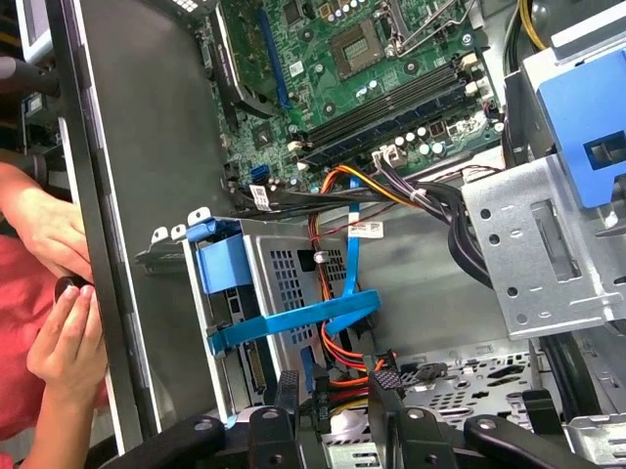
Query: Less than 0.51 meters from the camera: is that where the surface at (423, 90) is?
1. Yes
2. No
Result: 1. Yes
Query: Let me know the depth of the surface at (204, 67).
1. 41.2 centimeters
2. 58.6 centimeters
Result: 1. 41.2 centimeters
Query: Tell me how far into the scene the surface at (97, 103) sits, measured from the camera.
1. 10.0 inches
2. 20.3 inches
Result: 1. 10.0 inches
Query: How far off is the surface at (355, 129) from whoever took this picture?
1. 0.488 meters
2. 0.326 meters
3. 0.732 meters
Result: 2. 0.326 meters
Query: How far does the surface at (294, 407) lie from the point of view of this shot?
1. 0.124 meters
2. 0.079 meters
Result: 1. 0.124 meters
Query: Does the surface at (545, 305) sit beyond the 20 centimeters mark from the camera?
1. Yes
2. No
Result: 2. No
